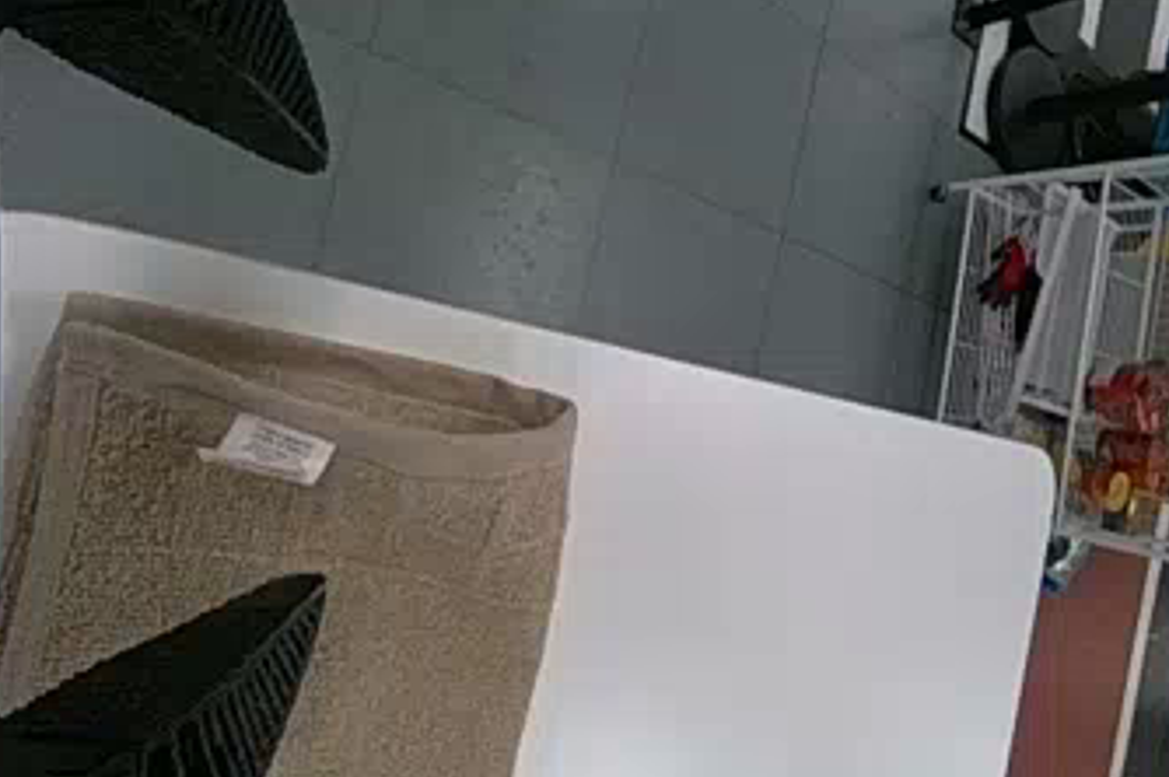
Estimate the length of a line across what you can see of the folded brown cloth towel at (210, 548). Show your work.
Actual size ≈ 17.1 cm
Edge pixels: (12, 507), (547, 618)
Size in pixels = sqrt((547 - 12)^2 + (618 - 507)^2) = 546 px
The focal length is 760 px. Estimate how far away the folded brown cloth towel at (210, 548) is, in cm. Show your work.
Distance = focal length * actual size / size in pixels = 760 * 17.1 / 546 = 23.8 cm
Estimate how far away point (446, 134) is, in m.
1.093
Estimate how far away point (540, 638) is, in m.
0.293
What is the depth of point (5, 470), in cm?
20.3
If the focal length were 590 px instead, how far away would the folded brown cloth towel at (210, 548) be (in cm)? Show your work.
Distance = focal length * actual size / size in pixels = 590 * 17.1 / 546 = 18.5 cm
